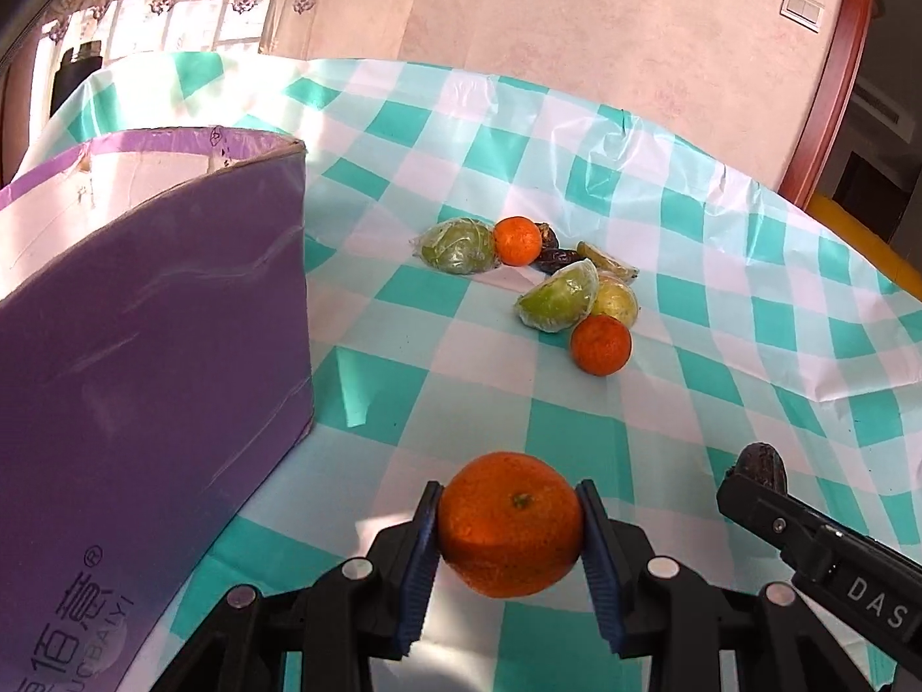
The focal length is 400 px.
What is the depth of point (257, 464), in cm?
12.8
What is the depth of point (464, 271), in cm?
30.3
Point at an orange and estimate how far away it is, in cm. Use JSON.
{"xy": [508, 513], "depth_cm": 9.5}
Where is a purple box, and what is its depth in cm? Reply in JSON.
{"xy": [211, 369], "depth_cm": 8.7}
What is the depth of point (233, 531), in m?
0.119
